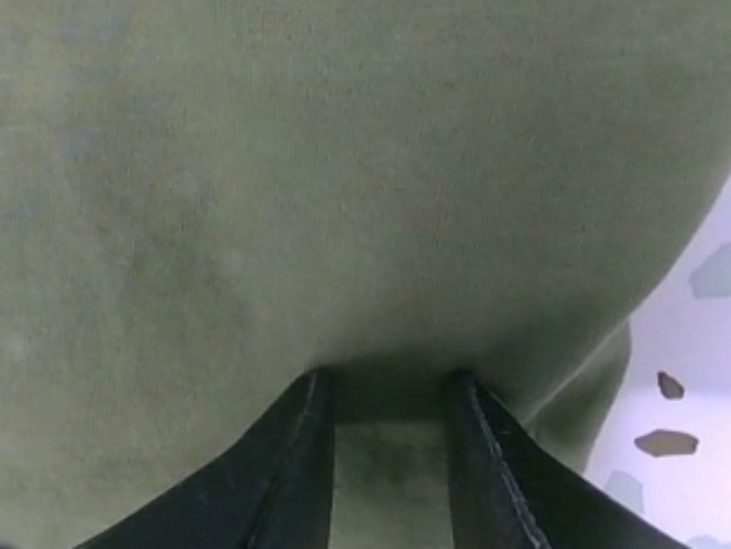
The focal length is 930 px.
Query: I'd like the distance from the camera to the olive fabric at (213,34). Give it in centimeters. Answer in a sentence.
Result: The camera sees the olive fabric at (213,34) at a depth of 12.8 cm.
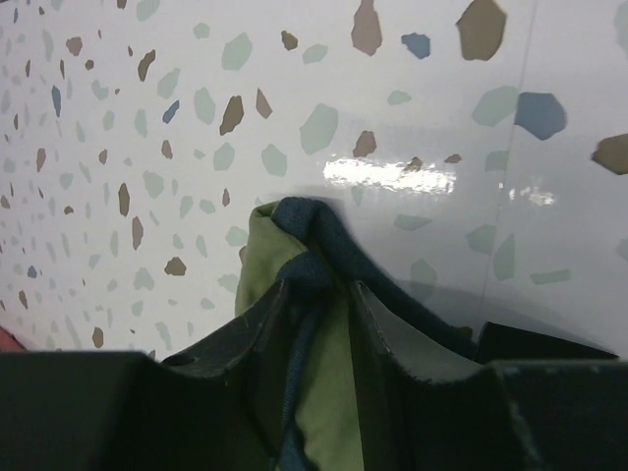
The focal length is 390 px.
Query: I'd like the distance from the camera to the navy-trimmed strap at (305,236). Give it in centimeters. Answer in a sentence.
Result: The camera sees the navy-trimmed strap at (305,236) at a depth of 15.5 cm.
